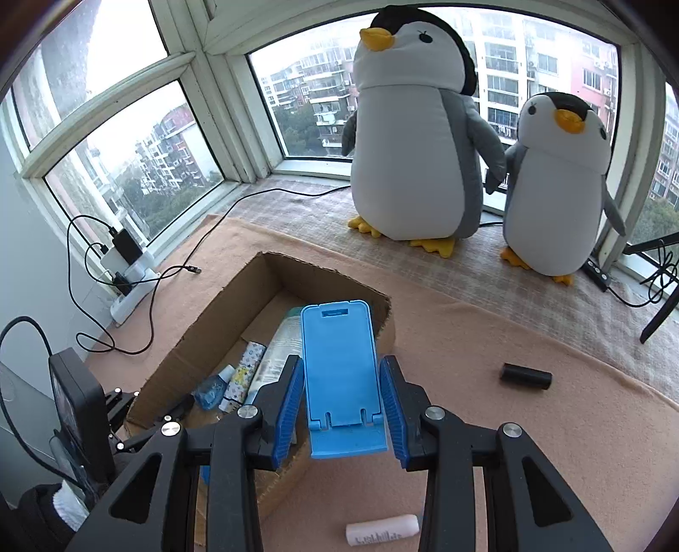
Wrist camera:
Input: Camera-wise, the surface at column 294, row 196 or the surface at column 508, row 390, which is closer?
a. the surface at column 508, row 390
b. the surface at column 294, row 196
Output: a
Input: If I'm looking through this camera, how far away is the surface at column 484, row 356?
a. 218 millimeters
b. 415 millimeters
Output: a
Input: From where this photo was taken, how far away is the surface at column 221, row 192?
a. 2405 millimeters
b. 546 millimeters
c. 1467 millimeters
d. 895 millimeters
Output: b
